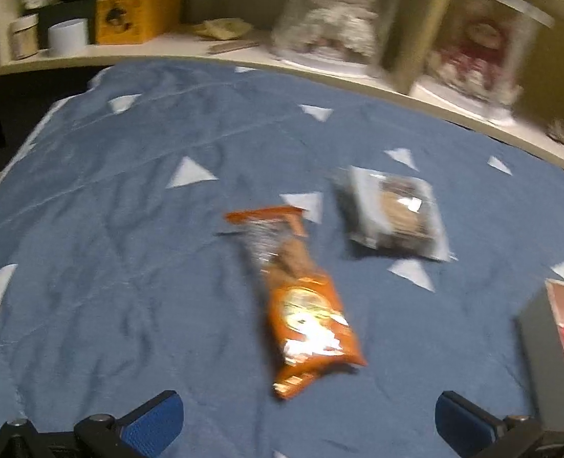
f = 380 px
**Which has the lower depth value, the spot at pixel (474, 269) or the spot at pixel (71, 445)?**
spot at pixel (71, 445)

**depth of the spot at pixel (205, 75)
Use inches. Roughly is fine.**
18

**Is the spot at pixel (540, 323) at less than 21 inches from the camera? Yes or no?**
Yes

**the camera and the spot at pixel (123, 74) less than 27 inches apart? Yes or no?**
Yes

**What's the z-distance of the spot at pixel (163, 329) from the camera in inches? Roughly is fine.**
9

